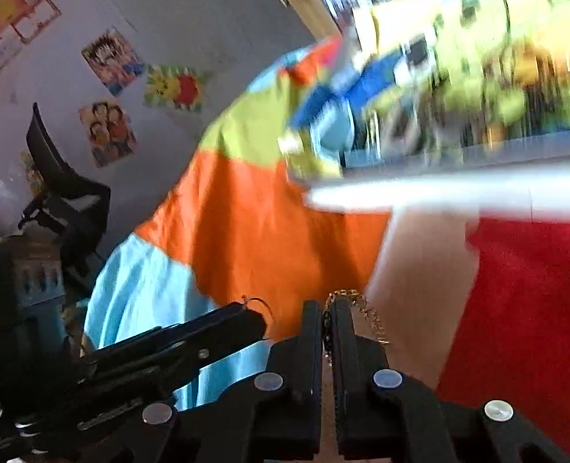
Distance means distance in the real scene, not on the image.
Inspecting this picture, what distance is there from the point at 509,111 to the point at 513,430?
0.709ft

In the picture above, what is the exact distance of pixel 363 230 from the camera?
0.975 ft

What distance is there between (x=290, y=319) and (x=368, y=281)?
0.067 meters

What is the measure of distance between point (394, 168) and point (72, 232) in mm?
1484

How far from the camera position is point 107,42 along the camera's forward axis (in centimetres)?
169.2

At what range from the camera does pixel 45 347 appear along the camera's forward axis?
157 millimetres

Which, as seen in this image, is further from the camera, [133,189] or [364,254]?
[133,189]

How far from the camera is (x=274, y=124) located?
550mm

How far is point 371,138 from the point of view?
30.6 centimetres

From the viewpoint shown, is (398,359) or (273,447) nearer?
(273,447)

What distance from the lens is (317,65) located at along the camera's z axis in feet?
1.982

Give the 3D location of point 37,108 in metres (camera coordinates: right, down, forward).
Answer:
(-1.027, -0.481, 1.138)

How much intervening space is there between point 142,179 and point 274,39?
1.279m

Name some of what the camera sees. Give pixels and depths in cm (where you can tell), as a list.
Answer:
- gold chain (366, 313)
- black chair (63, 175): 119.8 cm

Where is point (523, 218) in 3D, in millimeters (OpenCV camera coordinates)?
(152, -7, 192)

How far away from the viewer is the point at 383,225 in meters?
0.281

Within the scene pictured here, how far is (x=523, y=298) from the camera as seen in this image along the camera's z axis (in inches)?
6.74

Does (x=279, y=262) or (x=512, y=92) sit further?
(x=279, y=262)
